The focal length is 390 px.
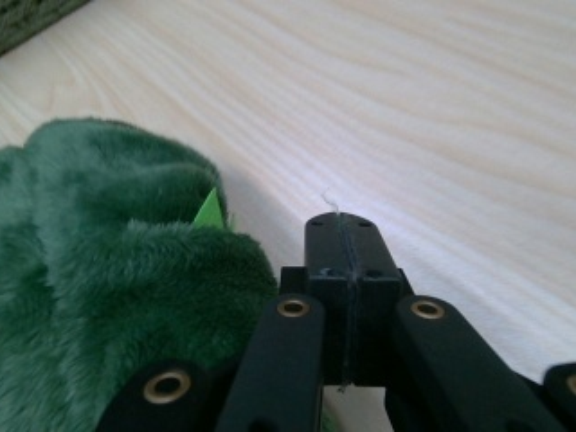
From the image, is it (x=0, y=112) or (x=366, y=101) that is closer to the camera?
(x=366, y=101)

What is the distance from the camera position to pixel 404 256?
14.6 cm

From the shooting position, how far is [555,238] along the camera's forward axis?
0.137 meters

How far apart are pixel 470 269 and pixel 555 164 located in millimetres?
58

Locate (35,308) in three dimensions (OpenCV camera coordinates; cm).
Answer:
(-7.4, 2.7, 11.6)

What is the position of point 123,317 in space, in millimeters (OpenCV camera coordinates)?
(-36, 22, 87)

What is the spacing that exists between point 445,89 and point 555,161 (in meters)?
0.058

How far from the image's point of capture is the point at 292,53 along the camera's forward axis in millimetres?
219

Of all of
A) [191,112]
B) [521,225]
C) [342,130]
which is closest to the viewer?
[521,225]

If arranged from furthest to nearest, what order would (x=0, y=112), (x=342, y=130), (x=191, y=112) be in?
(x=0, y=112) → (x=191, y=112) → (x=342, y=130)

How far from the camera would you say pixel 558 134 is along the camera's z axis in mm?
158

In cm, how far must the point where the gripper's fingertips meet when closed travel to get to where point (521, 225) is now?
8.1

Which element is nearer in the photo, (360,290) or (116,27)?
(360,290)

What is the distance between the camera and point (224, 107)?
20.8cm

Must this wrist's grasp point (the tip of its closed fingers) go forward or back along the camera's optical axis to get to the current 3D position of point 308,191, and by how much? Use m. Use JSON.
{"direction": "forward", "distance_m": 0.057}

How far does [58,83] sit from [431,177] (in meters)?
0.235

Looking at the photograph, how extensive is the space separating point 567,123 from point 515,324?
9.2 centimetres

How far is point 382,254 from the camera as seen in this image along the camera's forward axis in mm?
83

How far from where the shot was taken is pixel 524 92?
0.564 feet

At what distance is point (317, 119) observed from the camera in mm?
189

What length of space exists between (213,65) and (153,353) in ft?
0.608

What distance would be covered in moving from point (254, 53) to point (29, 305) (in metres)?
0.172

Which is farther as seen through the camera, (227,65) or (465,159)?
(227,65)

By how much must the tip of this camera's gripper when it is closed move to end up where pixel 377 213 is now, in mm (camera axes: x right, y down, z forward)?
(24, -8, 45)

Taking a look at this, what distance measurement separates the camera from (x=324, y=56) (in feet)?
0.693

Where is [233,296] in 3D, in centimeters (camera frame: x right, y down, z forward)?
(-1.3, 1.9, 9.1)

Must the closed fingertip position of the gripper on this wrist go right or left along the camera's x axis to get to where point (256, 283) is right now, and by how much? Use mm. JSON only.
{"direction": "left", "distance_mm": 20}
